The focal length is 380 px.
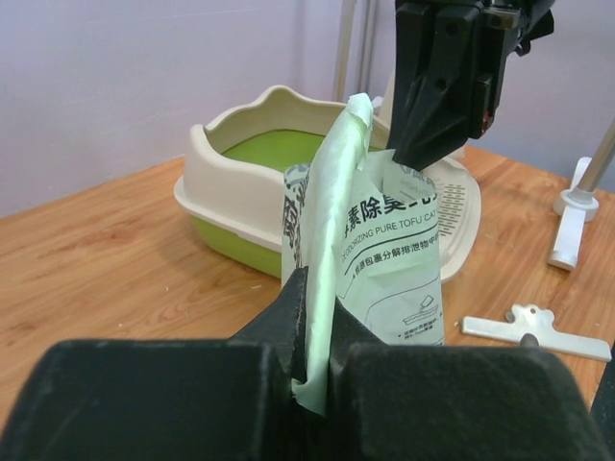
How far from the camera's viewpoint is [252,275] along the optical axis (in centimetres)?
46.8

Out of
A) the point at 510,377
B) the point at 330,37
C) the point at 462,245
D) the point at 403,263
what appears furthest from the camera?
the point at 330,37

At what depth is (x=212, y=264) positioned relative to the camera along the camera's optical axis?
480 millimetres

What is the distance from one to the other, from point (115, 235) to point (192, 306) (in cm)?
18.6

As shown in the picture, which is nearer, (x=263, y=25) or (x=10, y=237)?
(x=10, y=237)

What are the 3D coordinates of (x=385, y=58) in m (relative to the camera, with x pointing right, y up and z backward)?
(0.181, 0.440, -0.933)

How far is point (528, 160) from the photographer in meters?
0.800

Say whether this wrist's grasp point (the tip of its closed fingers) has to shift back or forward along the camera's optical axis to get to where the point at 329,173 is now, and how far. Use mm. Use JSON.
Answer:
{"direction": "back", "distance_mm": 19}

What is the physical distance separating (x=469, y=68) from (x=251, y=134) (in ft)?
1.297

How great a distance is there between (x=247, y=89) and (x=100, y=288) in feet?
1.620

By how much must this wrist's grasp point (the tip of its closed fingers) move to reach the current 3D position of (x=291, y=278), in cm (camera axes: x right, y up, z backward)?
(-0.7, 0.3, 1.6)

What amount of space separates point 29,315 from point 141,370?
1.583 feet

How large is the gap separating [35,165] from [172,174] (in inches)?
7.78

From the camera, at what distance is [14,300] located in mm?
421

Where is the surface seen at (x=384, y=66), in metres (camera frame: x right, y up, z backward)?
(0.181, 0.423, -0.945)

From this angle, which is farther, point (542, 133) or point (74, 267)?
point (542, 133)

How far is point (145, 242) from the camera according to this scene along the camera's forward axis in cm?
51.1

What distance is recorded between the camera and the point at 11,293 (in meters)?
0.428

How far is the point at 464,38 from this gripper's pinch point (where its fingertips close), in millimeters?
179

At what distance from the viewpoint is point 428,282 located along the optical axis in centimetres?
21.3

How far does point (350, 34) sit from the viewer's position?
0.734 meters

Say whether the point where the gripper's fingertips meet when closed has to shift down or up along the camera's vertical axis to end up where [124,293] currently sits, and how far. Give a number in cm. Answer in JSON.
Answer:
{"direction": "down", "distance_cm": 5.1}

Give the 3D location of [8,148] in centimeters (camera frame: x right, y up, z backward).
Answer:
(-42.2, 11.8, -51.2)

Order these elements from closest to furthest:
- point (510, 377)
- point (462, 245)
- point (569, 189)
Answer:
point (510, 377) → point (462, 245) → point (569, 189)

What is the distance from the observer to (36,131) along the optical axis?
528 mm

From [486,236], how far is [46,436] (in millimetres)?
590

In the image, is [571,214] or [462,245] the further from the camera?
[571,214]
